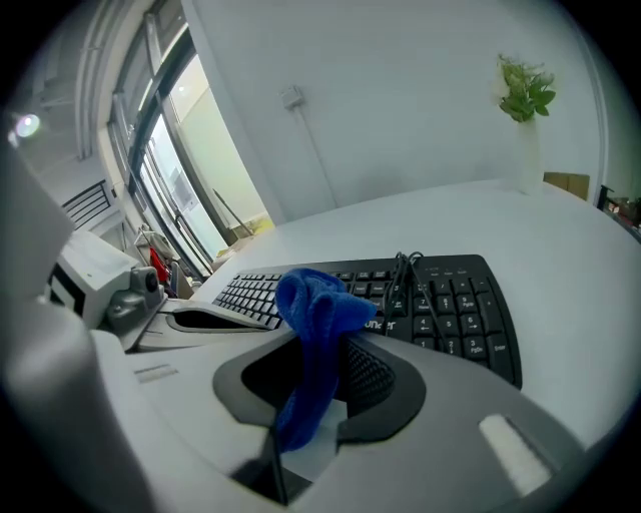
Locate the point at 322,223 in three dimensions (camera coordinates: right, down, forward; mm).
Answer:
(-3, -92, 478)

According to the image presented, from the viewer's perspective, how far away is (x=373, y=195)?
2.039 ft

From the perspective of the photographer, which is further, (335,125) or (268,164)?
(268,164)

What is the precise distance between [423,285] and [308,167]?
0.663 metres

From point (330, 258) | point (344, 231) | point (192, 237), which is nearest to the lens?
point (330, 258)

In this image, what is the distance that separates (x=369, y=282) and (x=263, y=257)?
34.6 centimetres

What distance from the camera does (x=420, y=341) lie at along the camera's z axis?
93 mm

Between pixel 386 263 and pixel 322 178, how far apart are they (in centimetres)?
58.6

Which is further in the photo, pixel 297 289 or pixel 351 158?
pixel 351 158

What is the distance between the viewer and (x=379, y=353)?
0.066m

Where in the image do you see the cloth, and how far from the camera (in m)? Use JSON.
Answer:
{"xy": [314, 300], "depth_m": 0.093}

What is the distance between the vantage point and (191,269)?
2228 mm

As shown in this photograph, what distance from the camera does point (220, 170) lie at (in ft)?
3.563

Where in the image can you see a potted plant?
[526, 90]

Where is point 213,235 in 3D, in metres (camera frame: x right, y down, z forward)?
(-1.313, -0.201, 1.583)

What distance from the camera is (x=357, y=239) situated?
30.8 cm

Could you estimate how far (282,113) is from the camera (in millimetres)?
501

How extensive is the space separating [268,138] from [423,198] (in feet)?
2.238

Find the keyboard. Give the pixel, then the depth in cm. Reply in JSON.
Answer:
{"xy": [452, 300], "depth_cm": 10.4}

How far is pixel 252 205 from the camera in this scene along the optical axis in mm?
1227
